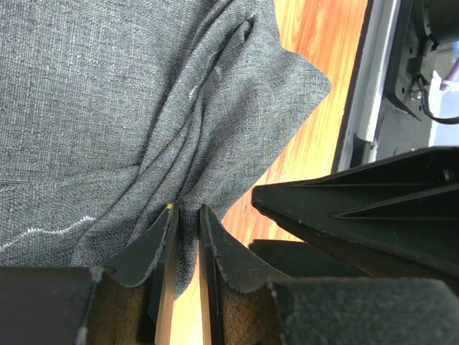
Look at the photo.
[request] Current distance from fingertips to the grey cloth near (79,111)? Roughly is fine. Write numbers in words.
[reply] sixty-eight millimetres
